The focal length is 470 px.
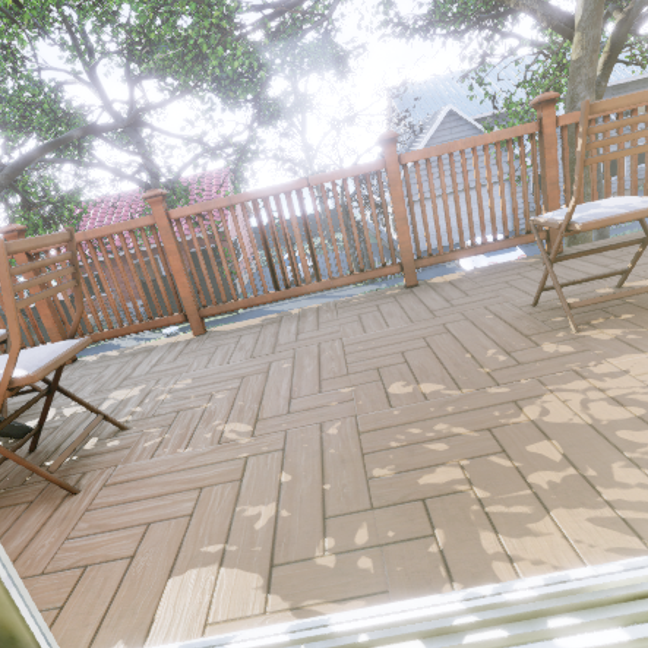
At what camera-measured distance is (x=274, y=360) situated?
2.71m

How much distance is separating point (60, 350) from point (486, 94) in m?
14.5

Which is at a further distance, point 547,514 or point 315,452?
point 315,452

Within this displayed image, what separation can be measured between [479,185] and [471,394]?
7.01 feet

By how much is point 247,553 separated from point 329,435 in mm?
595

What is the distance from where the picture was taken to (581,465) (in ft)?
4.21

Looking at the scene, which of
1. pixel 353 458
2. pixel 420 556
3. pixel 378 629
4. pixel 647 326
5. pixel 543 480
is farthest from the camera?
pixel 647 326

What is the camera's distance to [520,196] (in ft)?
74.7

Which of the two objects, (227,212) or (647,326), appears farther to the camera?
(227,212)

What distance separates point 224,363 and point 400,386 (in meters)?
1.27

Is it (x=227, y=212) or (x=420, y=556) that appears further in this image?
(x=227, y=212)

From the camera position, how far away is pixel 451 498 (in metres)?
1.27

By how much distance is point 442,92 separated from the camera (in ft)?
103

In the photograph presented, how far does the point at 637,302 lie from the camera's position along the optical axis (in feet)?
7.63

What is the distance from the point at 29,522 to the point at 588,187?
29.9 ft

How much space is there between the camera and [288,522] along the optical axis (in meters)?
1.32

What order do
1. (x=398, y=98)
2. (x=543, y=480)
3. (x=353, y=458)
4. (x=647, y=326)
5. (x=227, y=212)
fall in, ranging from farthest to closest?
1. (x=398, y=98)
2. (x=227, y=212)
3. (x=647, y=326)
4. (x=353, y=458)
5. (x=543, y=480)

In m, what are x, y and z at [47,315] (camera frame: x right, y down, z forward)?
(-2.13, -0.06, 3.61)

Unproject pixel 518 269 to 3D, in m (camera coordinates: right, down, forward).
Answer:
(1.40, -0.38, 3.39)

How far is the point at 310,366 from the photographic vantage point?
248 centimetres

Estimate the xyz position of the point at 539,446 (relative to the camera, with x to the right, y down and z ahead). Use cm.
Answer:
(65, 38, 141)

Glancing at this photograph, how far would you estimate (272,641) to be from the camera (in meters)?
0.86

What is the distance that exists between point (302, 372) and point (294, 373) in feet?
0.13
